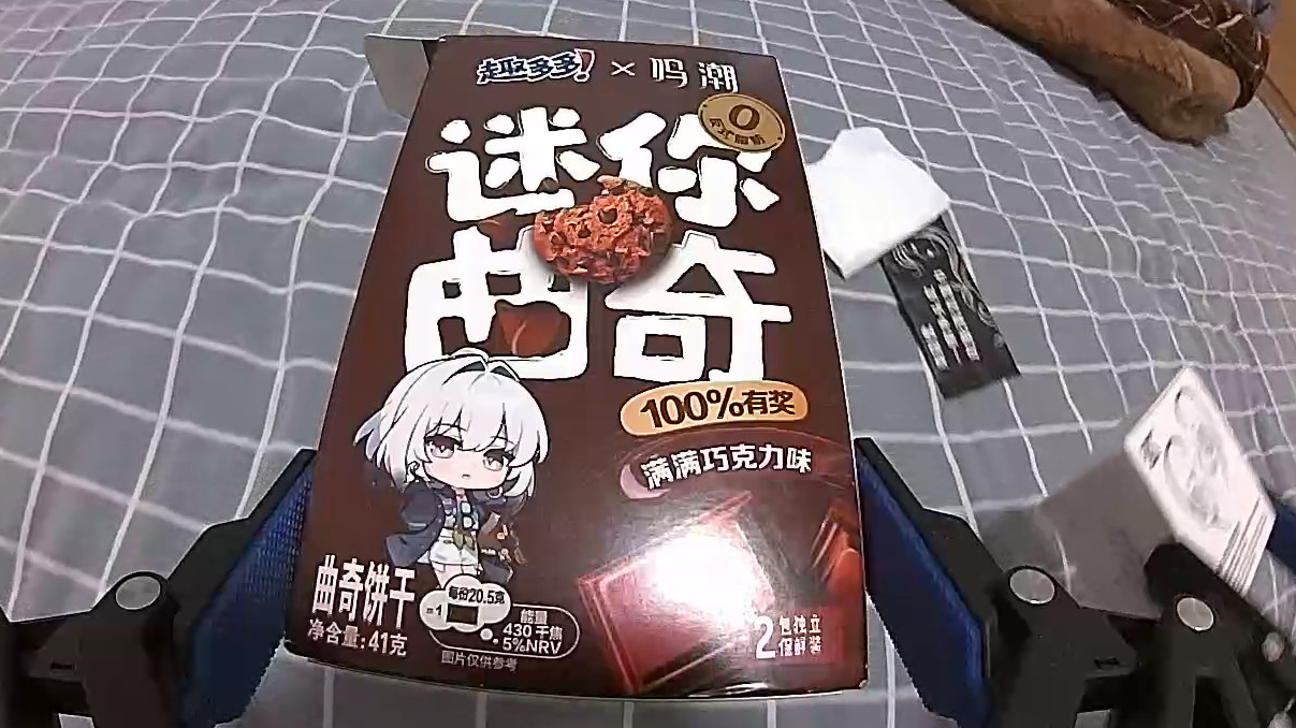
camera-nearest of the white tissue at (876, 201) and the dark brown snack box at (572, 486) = the dark brown snack box
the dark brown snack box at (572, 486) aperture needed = 88 mm
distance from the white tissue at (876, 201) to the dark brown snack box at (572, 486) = 287 mm
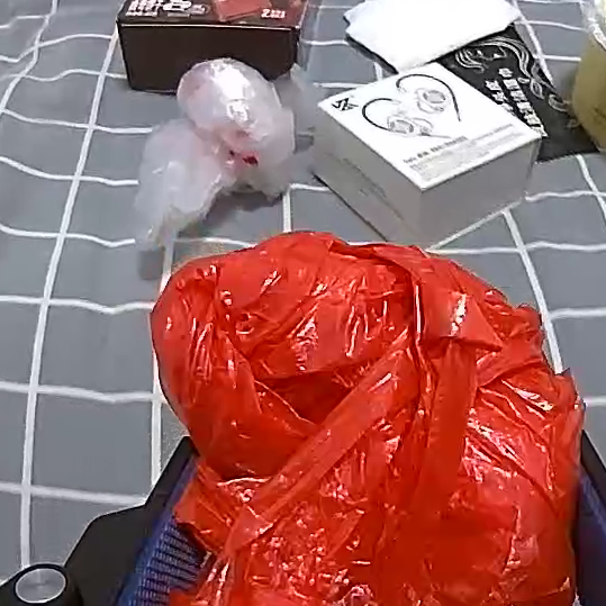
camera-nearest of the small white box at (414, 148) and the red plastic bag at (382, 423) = the red plastic bag
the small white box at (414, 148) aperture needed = 87 mm
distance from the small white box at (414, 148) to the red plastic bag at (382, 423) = 195 mm
